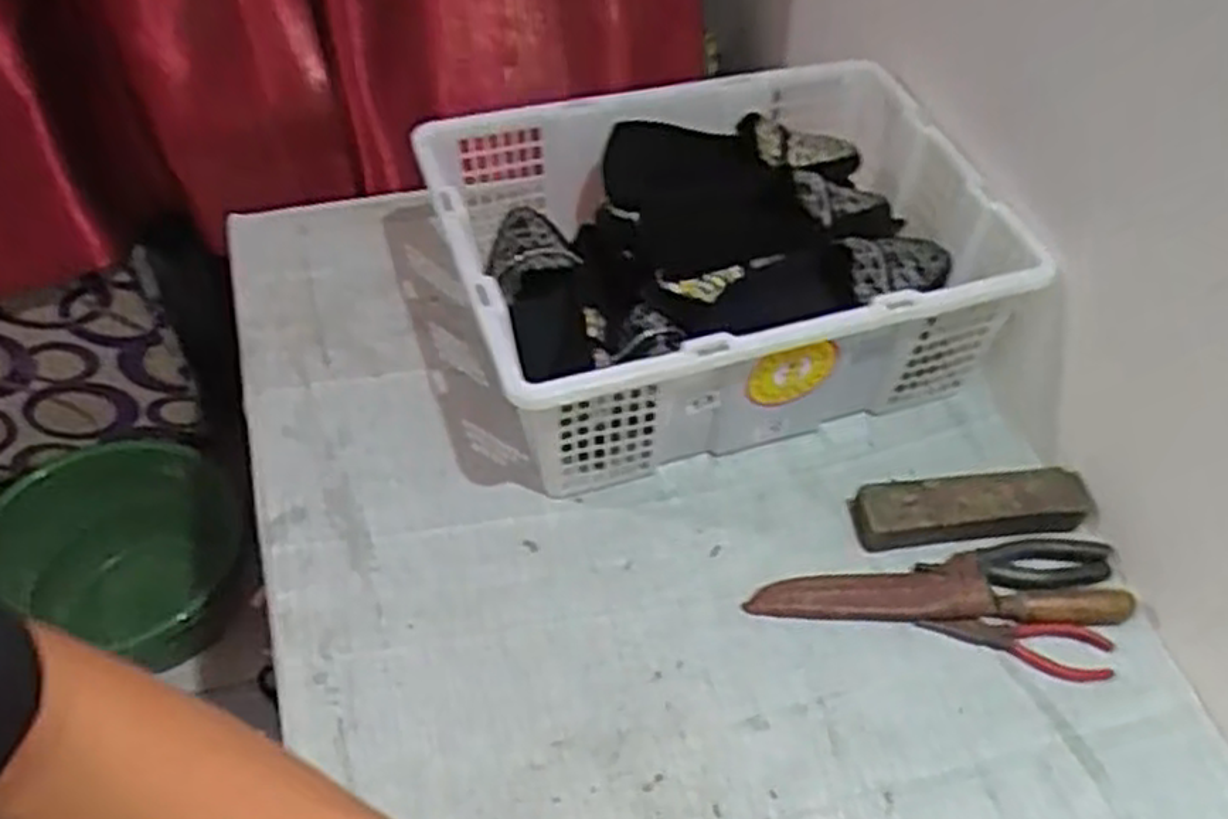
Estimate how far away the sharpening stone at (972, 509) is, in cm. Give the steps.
Edge pixels: (851, 520), (1090, 493)
Actual size ≈ 20.7 cm
Size in pixels = sqrt((1090 - 851)^2 + (520 - 493)^2) = 241 px
Focal length ≈ 980 px
Distance = focal length * actual size / size in pixels = 980 * 20.7 / 241 = 84.2 cm
